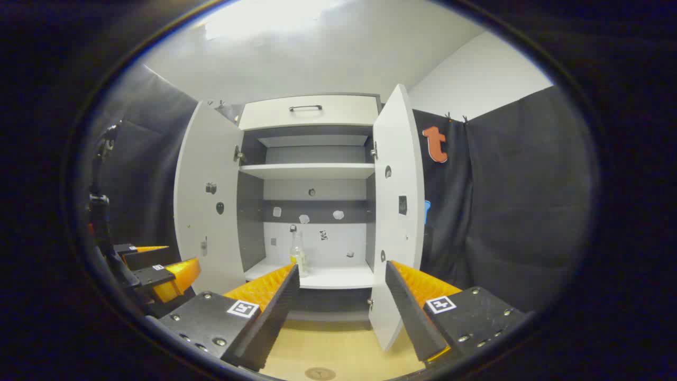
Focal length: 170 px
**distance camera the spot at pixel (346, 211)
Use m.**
It's roughly 0.791 metres from the lens.

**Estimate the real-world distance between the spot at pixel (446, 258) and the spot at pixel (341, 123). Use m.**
Around 1.100 metres.

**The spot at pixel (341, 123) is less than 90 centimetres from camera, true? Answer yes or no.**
yes

